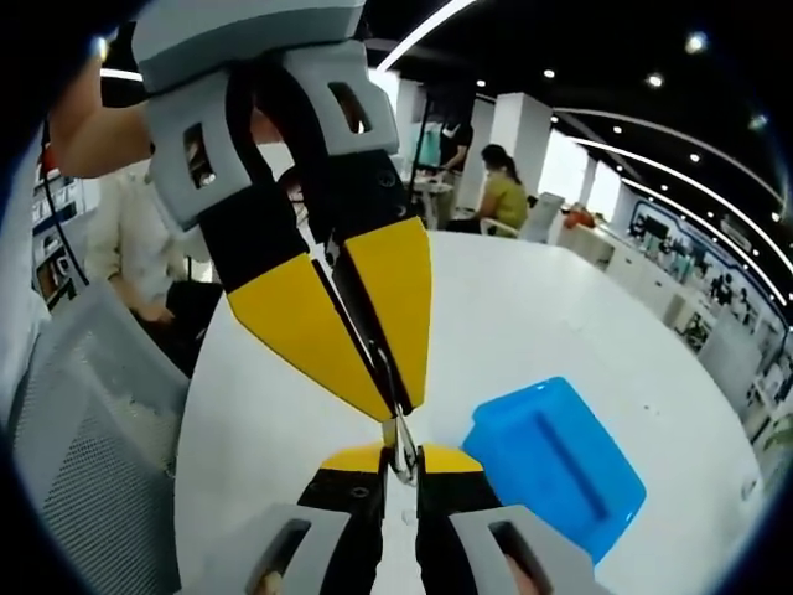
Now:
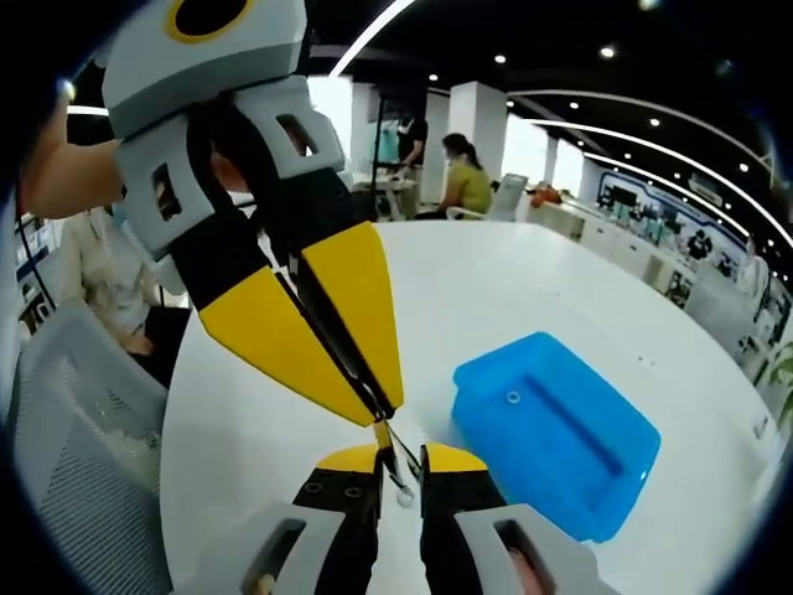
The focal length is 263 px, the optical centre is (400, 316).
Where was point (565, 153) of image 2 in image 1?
[603, 175]
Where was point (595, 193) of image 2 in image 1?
[628, 221]
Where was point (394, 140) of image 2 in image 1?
[437, 143]
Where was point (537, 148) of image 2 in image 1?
[576, 167]
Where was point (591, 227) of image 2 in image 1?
[620, 256]
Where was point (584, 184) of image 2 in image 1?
[618, 209]
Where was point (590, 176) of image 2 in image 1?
[625, 203]
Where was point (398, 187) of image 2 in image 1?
[435, 190]
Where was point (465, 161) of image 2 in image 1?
[504, 174]
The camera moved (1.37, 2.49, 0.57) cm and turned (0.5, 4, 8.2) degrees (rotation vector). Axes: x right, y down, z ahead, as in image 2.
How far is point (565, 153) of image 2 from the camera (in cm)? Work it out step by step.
Same point in image 1: (603, 175)
Lens distortion: too large to triangulate
Estimated depth: about 384.0 cm
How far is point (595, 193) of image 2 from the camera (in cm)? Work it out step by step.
Same point in image 1: (628, 221)
Lens distortion: too large to triangulate
Estimated depth: about 395.4 cm
